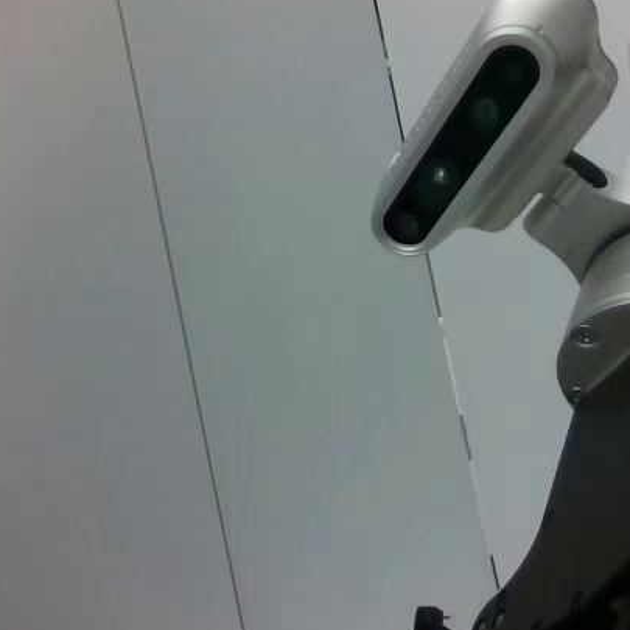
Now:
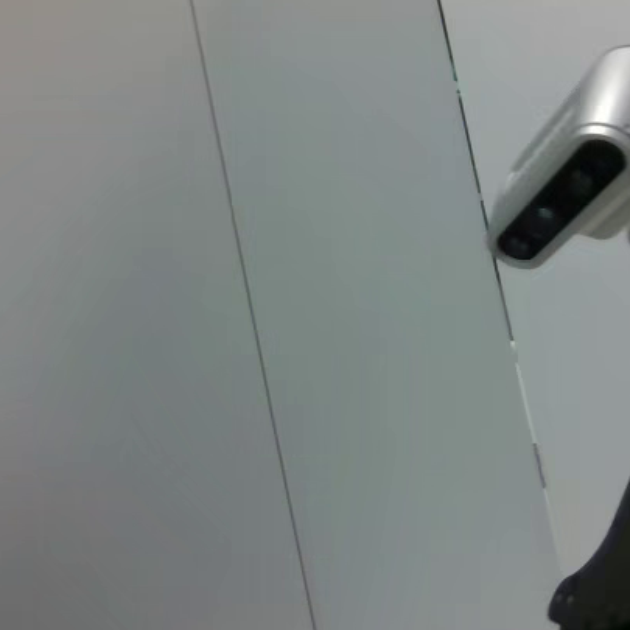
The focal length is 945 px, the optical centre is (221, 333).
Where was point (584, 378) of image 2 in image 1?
[510, 358]
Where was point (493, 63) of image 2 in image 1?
[422, 41]
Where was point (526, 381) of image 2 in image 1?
[454, 361]
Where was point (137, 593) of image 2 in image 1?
[61, 582]
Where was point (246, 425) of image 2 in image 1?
[174, 407]
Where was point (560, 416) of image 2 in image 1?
[488, 395]
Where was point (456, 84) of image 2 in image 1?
[386, 61]
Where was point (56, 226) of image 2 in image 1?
out of view
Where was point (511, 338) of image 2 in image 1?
[438, 315]
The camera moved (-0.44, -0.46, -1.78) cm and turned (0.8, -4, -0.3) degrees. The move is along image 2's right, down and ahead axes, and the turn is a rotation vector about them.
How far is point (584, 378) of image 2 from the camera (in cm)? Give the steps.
Match in image 1: (510, 358)
Lens distortion: small
With the camera's turn undone = (510, 358) rotated by (-0.8, 4, 0.3) degrees = (584, 374)
Disparity in y = 374 - 378 = -4 px, too small to triangulate
Depth ~ 90.0 cm
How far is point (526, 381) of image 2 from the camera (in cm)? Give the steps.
Match in image 1: (454, 361)
Lens distortion: small
With the camera's turn undone = (454, 361) rotated by (-0.8, 4, 0.3) degrees = (525, 376)
Disparity in y = 376 - 381 = -5 px, too small to triangulate
Depth ~ 93.1 cm
